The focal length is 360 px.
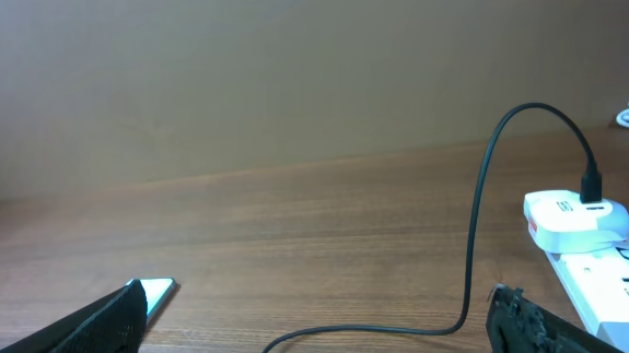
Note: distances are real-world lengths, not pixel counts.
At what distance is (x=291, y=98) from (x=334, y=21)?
14.3 centimetres

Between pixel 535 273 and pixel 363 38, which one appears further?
pixel 363 38

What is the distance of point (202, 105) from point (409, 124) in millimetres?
366

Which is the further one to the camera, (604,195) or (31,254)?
(31,254)

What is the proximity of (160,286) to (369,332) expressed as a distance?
24.2 centimetres

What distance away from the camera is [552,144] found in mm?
510

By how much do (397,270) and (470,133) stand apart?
326mm

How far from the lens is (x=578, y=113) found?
1.744ft

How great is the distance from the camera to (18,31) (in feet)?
2.094

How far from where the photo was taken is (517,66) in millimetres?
519

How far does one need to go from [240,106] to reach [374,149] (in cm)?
24.9

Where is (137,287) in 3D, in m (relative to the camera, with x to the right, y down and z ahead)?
(-0.045, 0.028, 0.090)

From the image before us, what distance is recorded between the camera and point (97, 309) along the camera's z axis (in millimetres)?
76

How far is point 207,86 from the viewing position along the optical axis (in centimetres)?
62.3

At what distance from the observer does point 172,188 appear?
2.214 feet

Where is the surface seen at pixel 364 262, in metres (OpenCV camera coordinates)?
(0.053, 0.091, 0.375)

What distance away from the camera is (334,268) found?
37.9 cm

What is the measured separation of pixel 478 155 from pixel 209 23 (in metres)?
0.471

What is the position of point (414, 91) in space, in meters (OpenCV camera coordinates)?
(0.159, -0.136, 0.563)

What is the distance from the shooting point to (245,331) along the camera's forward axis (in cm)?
32.7

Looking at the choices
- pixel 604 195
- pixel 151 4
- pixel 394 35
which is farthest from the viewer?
pixel 151 4

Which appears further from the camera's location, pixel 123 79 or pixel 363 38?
pixel 123 79

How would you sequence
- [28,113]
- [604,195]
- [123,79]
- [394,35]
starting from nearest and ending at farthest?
[604,195] → [394,35] → [123,79] → [28,113]
